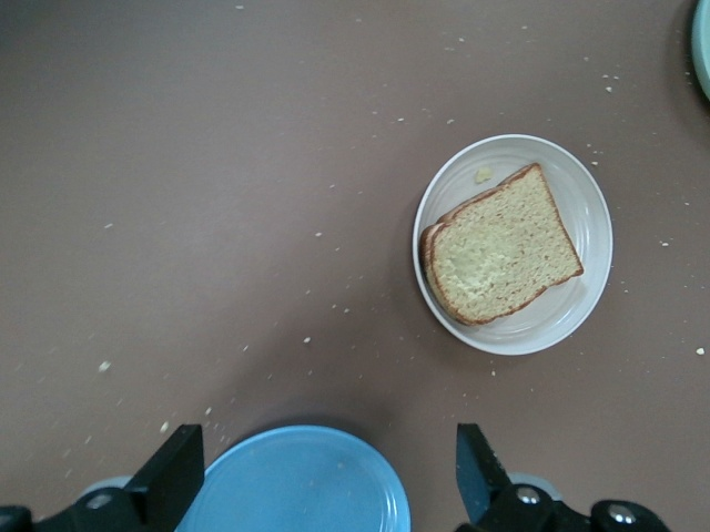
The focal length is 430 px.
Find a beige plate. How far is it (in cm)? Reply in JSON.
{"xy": [577, 188], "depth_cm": 40.0}
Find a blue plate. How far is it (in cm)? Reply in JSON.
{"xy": [300, 482], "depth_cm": 37.1}
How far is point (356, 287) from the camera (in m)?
0.383
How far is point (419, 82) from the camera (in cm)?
38.7
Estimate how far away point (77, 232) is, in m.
0.338
